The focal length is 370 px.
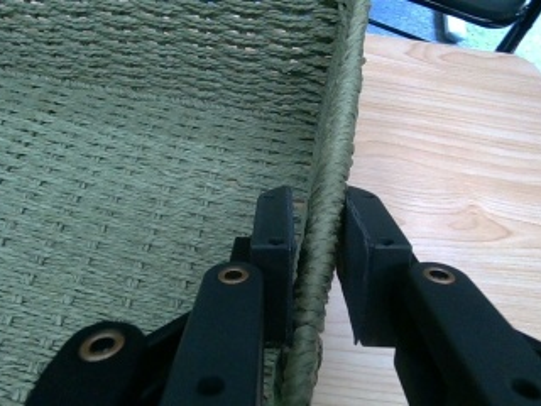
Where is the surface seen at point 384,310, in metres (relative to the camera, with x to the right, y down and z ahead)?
(0.024, 0.023, 0.077)

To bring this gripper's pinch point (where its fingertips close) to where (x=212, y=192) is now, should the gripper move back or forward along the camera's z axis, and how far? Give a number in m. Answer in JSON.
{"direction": "forward", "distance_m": 0.106}

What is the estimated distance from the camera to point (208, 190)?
21.9 centimetres

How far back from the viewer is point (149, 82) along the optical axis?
0.246 metres

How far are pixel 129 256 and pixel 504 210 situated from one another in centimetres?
22.9

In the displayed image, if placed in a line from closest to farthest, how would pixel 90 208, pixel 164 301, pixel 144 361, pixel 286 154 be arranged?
pixel 144 361 < pixel 164 301 < pixel 90 208 < pixel 286 154

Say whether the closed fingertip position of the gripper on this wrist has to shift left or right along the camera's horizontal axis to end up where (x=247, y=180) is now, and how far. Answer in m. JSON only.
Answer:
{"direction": "left", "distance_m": 0.025}

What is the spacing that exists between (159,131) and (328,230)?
181mm

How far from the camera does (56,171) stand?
219mm

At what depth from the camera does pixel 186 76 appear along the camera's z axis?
0.783ft

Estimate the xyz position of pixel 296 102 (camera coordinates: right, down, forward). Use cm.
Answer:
(1.7, -6.5, 23.8)

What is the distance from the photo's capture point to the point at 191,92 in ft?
0.811

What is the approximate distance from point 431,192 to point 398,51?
0.145 m

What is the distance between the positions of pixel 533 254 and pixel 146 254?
0.225 m

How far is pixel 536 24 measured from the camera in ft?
4.754

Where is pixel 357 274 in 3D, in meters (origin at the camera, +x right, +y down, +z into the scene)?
(0.019, 0.016, 0.081)

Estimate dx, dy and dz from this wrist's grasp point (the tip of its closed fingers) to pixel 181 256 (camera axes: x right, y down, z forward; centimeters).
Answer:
(-5.9, 2.2, 8.5)

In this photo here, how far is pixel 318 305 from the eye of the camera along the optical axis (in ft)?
0.258

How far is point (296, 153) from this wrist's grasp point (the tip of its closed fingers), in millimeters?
128

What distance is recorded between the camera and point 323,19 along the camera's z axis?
0.640 ft

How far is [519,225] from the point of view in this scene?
0.740ft

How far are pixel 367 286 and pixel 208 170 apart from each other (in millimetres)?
165

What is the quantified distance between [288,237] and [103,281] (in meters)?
0.146

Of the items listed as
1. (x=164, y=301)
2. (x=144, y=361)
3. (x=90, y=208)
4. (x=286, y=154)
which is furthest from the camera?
(x=286, y=154)

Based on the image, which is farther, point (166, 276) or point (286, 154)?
point (286, 154)

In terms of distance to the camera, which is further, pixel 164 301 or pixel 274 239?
pixel 164 301

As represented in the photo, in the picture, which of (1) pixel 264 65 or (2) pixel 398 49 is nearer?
(1) pixel 264 65
